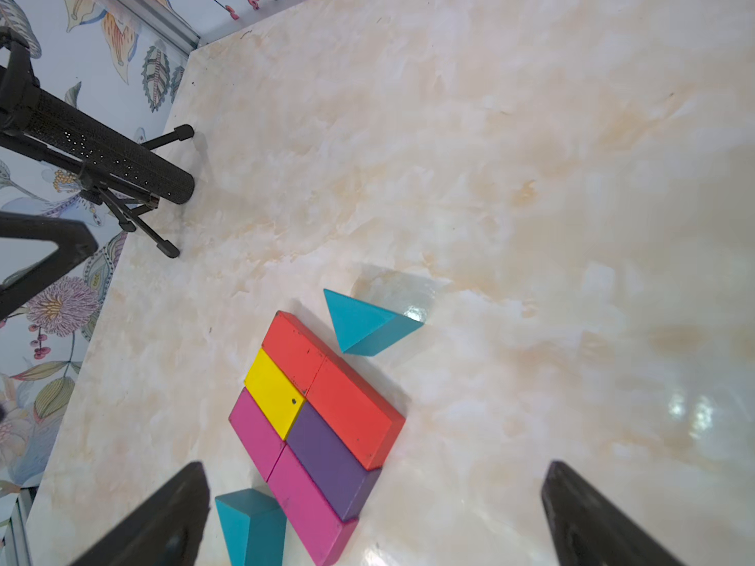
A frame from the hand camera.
[request] how much to nudge the hand left or right for the rectangle at (343, 480)
No need to be exact.
[reply] Left 2 centimeters.
[request] Quick one: lateral offset from the jaws to the pink brick at (261, 440)? No need to be exact.
[reply] Left 8 centimeters.
